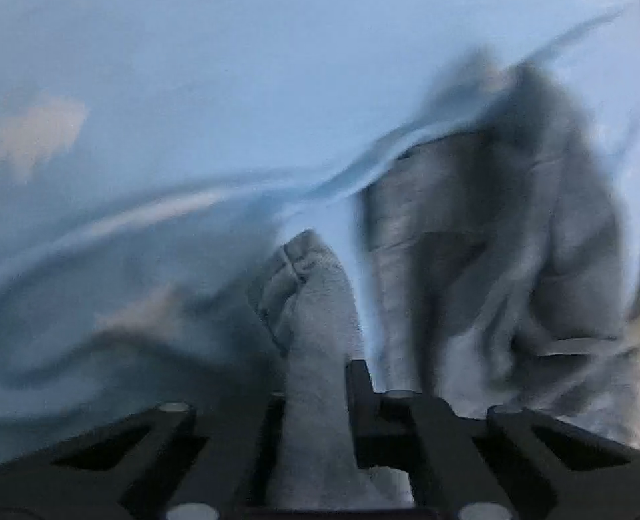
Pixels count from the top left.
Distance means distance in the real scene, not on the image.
Now find how far point (7, 323) is from point (449, 425).
=> 13.0 cm
Find the distance between point (336, 110) and point (42, 5).
=> 13.4 cm
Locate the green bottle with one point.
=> not found
